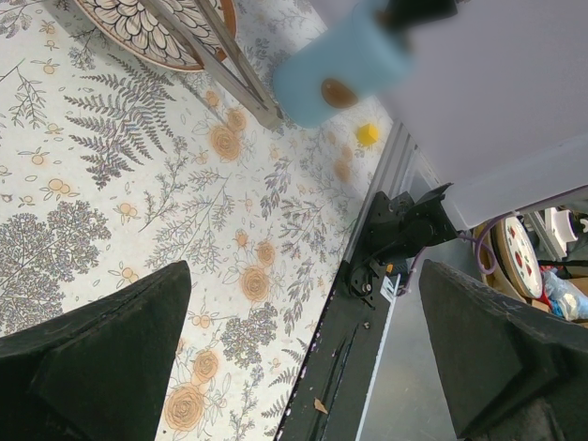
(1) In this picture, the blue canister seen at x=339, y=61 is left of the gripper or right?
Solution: Right
